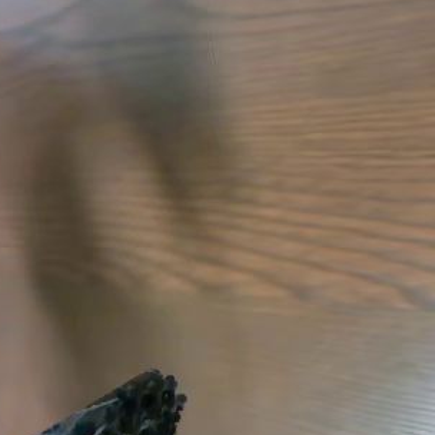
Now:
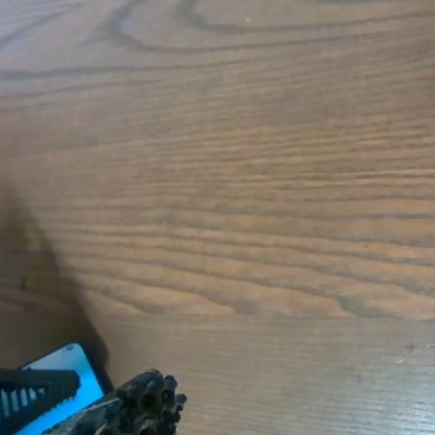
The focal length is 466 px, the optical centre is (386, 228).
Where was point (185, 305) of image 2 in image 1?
[241, 285]
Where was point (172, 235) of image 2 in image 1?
[228, 212]
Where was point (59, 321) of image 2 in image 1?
[121, 292]
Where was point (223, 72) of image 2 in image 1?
[282, 39]
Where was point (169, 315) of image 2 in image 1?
[225, 294]
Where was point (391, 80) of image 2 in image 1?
out of view
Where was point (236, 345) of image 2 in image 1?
[292, 330]
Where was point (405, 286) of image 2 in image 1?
out of view
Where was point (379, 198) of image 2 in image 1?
out of view
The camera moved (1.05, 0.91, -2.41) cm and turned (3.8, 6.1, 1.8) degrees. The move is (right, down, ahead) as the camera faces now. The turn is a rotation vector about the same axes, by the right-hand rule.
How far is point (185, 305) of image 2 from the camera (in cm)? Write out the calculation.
In image 1: (241, 285)
Lens distortion: small
Without the rotation = (241, 285) rotated by (-3.8, -6.1, -1.8) degrees = (185, 325)
Disparity in y = 325 - 305 = 20 px
Pixels from centre = 325 - 228 = 97 px
Depth = (focal length * move down - pixels from centre * move ahead) / disparity = (466 * 0.91 - 97 * (-2.41)) / 20 = (424.06 - (-233.77)) / 20 = 657.83 / 20 = 32.9 cm
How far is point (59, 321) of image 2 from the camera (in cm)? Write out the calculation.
In image 1: (121, 292)
Lens distortion: small
Without the rotation = (121, 292) rotated by (-3.8, -6.1, -1.8) degrees = (50, 339)
Disparity in y = 339 - 321 = 18 px
Pixels from centre = 339 - 228 = 111 px
Depth = (focal length * move down - pixels from centre * move ahead) / disparity = (466 * 0.91 - 111 * (-2.41)) / 18 = (424.06 - (-267.51)) / 18 = 691.57 / 18 = 38.4 cm
